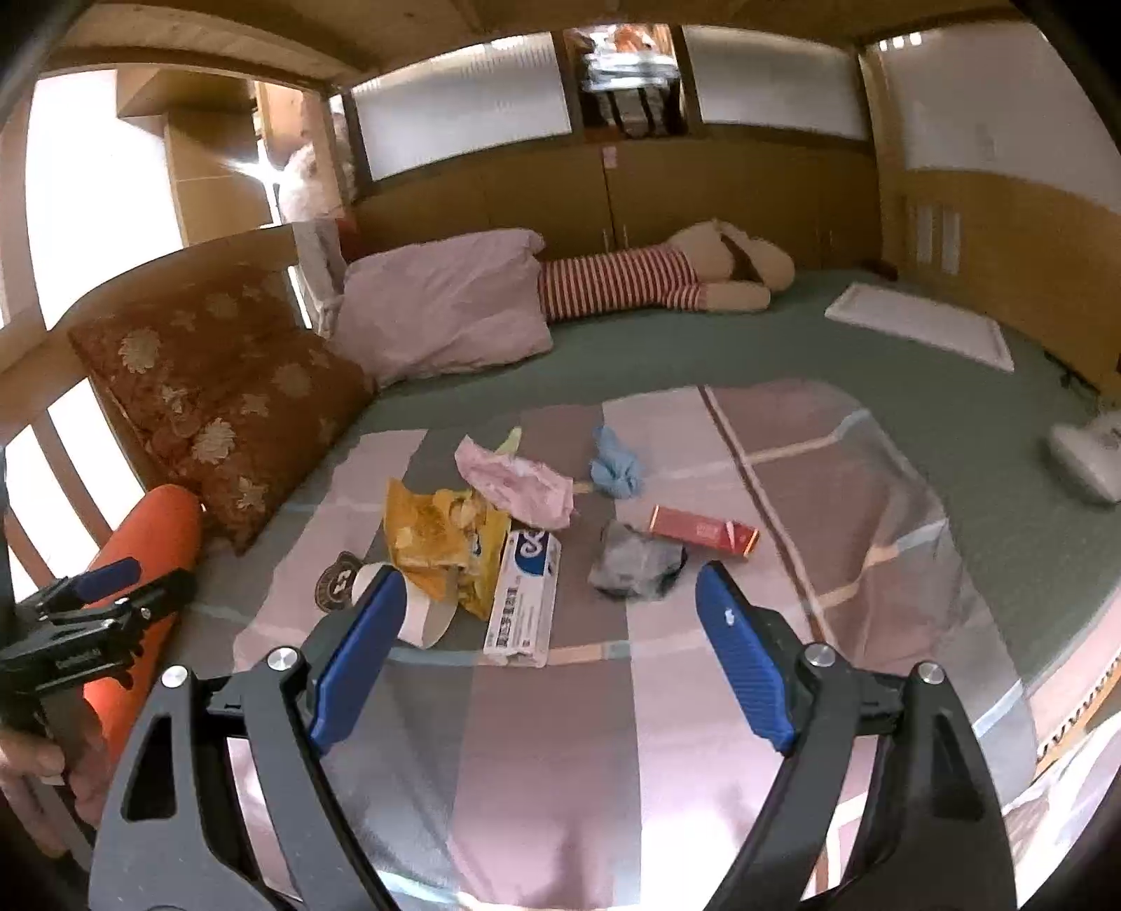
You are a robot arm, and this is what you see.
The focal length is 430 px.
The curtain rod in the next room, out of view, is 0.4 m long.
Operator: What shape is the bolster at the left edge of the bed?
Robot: It is a long cylinder with a rounded end.
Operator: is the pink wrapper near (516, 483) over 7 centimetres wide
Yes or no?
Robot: no
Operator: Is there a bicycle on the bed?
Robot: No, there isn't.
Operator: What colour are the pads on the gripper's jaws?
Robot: The pads are blue.
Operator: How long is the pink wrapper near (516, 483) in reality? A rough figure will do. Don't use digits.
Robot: twelve centimetres
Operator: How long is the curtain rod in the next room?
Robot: The curtain rod is 0.4 m long.
